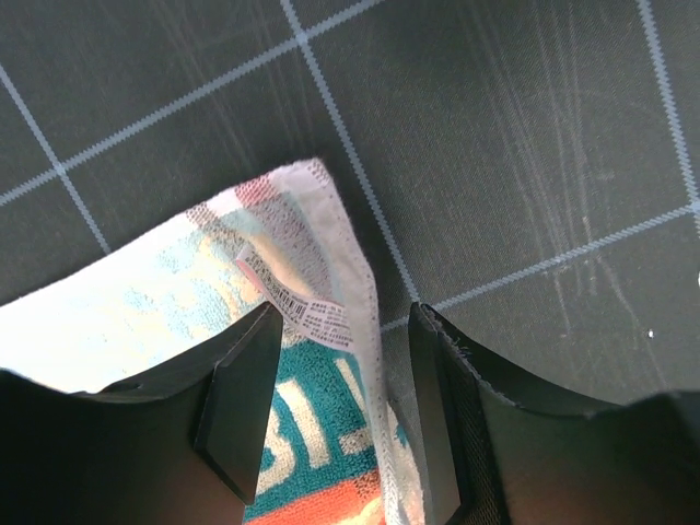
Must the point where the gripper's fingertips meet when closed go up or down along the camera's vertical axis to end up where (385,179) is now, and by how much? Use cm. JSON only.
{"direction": "up", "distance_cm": 4.8}

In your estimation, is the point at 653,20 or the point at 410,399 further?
the point at 410,399

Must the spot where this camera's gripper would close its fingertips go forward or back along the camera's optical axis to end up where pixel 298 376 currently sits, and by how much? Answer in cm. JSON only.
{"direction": "forward", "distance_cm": 2.4}

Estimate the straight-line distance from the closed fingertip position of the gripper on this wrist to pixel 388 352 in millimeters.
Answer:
35

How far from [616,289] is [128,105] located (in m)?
0.193

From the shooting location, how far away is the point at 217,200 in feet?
0.516

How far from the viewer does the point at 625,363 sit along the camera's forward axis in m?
0.168

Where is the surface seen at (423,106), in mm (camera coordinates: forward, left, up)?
(148, -25, 54)

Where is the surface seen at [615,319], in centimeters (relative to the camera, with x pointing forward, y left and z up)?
(16.3, -10.1, -2.2)

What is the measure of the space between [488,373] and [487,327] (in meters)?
0.086

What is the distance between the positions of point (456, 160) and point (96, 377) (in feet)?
0.574

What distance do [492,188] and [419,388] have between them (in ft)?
0.245

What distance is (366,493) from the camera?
173 mm

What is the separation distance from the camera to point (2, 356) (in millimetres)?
185

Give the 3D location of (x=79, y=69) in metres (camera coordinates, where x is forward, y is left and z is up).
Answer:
(0.152, 0.098, 0.069)

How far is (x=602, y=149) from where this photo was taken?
0.147 metres

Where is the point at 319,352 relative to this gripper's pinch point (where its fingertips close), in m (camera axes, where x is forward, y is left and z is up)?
(0.022, 0.010, -0.018)

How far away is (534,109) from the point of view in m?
0.145

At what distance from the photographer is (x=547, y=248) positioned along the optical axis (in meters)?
0.158

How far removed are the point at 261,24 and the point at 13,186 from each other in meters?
0.115

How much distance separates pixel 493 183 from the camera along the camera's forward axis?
0.153 metres

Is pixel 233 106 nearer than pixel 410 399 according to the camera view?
Yes

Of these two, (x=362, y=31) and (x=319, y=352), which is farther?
(x=319, y=352)

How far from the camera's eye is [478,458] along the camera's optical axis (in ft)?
0.245

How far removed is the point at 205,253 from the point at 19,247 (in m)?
0.079
